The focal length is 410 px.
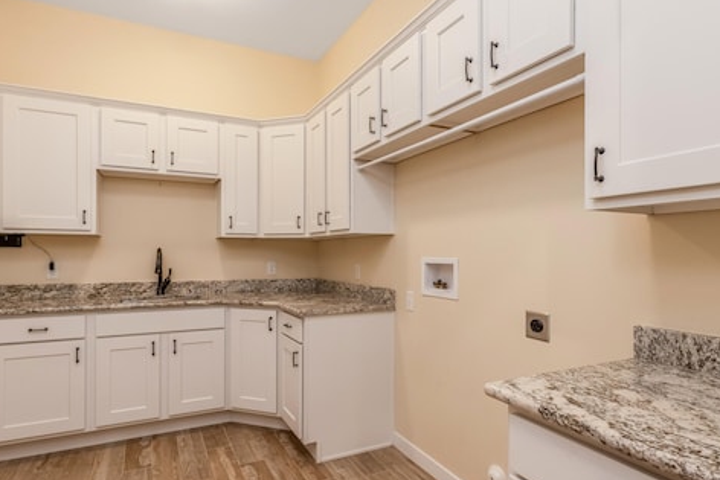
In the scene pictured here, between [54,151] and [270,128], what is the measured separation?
4.90ft

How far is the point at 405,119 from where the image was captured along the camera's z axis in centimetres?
211

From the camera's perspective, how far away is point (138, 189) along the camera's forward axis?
333 centimetres

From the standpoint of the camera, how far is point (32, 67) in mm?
3105

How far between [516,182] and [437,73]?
1.97 ft

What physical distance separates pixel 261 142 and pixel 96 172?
1.20 metres

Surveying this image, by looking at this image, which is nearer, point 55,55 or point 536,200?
point 536,200

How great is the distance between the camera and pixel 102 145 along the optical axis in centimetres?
297

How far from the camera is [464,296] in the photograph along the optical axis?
212cm

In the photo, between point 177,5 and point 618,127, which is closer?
point 618,127

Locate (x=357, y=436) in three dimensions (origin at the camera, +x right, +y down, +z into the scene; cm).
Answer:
(-1, 126, 256)

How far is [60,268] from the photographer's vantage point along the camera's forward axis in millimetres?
3056

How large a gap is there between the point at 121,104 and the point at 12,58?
2.80ft

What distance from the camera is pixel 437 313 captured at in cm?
232

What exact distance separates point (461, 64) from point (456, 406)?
1.66 metres

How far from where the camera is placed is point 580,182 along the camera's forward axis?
1.56m

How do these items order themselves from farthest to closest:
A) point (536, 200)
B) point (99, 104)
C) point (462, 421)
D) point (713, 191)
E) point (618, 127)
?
point (99, 104) > point (462, 421) > point (536, 200) > point (618, 127) > point (713, 191)

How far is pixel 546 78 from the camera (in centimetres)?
145

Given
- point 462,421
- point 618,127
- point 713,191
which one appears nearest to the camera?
point 713,191

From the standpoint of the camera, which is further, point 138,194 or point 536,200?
point 138,194

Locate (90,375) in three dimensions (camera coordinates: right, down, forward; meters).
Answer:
(-1.76, 0.89, 2.65)

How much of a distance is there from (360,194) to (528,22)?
1426 millimetres

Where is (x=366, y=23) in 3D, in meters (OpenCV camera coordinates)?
(0.05, -1.62, 3.19)
